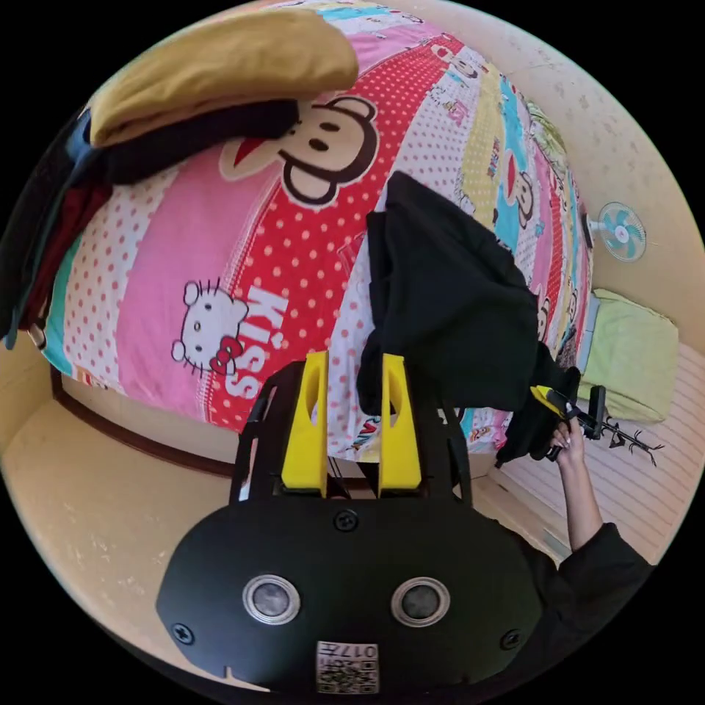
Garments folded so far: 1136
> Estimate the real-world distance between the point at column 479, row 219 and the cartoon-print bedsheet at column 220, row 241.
42.3 cm.
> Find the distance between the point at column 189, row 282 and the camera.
17.5 cm.
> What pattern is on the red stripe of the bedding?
Light polka dots
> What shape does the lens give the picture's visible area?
A circle with black corners
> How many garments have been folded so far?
1136 garments
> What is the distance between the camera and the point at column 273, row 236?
19.9 cm.
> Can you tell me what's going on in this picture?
A black gripper with yellow jaws is held over a bed with colourful cartoon bedding, where a black cloth and a pile of clothes lie, while a person's hand holds another yellow-tipped device at the right.
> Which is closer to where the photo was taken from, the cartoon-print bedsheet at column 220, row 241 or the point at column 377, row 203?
The cartoon-print bedsheet at column 220, row 241.
